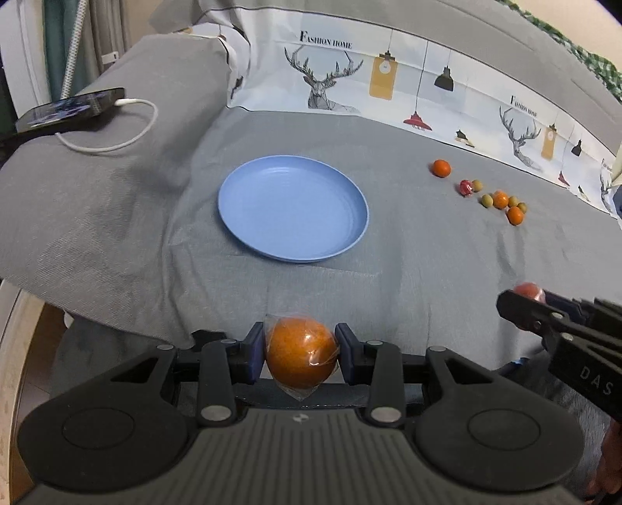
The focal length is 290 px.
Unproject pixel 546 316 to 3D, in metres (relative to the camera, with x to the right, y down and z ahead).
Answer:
(0.147, 0.034, 0.125)

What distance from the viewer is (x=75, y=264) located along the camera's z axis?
16.8 cm

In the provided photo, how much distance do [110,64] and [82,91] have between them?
0.500 meters

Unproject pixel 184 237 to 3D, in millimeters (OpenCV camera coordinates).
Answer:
(-145, -26, 332)

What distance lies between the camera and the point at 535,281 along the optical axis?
0.377m

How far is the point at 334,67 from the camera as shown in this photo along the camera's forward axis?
58.8 centimetres

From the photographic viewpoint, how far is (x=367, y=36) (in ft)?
1.750

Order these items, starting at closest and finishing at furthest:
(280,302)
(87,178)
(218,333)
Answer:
(87,178) → (218,333) → (280,302)

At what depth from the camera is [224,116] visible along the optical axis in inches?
20.46

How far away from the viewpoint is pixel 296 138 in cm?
50.9

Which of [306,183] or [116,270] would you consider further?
[306,183]

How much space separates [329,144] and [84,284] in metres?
0.461

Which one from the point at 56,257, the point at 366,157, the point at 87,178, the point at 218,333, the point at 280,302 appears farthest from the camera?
the point at 366,157

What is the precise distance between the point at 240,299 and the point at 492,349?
1.047ft

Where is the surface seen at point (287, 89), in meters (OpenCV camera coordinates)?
(-0.037, -0.411, 0.612)

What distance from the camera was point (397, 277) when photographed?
35.1 centimetres

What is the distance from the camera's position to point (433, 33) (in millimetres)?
505

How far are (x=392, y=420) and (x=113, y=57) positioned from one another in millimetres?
925

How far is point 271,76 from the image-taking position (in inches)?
23.34

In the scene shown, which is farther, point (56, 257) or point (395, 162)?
point (395, 162)

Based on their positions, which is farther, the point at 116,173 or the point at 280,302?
the point at 280,302

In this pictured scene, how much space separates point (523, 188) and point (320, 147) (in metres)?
0.523

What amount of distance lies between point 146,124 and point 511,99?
2.962 ft
